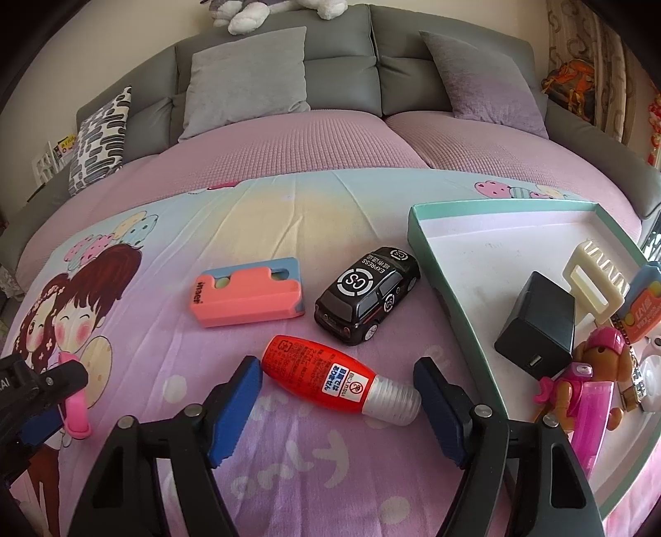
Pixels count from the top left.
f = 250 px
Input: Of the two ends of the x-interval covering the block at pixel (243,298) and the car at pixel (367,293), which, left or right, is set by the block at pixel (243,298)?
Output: left
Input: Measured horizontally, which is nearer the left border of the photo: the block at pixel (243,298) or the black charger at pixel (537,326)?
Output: the block
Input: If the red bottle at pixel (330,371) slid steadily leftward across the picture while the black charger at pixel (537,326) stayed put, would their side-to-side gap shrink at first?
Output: no
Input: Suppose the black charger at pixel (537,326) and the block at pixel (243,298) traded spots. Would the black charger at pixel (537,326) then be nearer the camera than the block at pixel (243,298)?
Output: no
